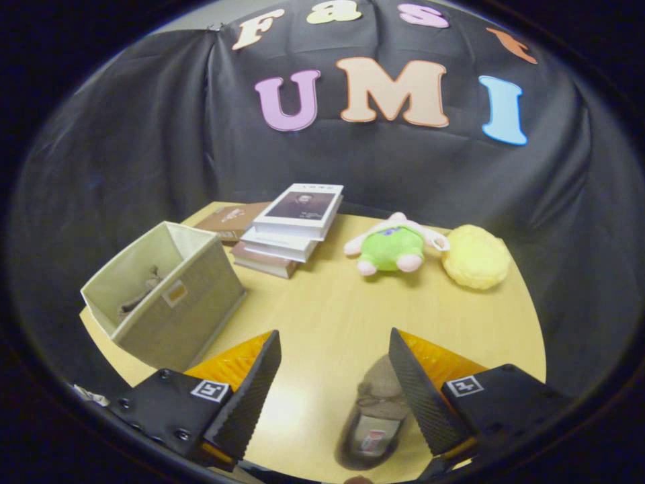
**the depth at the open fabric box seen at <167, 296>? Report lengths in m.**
0.253 metres.

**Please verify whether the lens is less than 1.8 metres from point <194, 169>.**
Yep.

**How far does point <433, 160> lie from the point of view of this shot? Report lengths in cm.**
65.2 centimetres.

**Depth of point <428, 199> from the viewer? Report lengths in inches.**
29.4 inches.

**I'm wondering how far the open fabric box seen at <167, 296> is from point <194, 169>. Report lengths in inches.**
35.7 inches.

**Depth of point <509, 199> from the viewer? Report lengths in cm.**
56.9 centimetres.

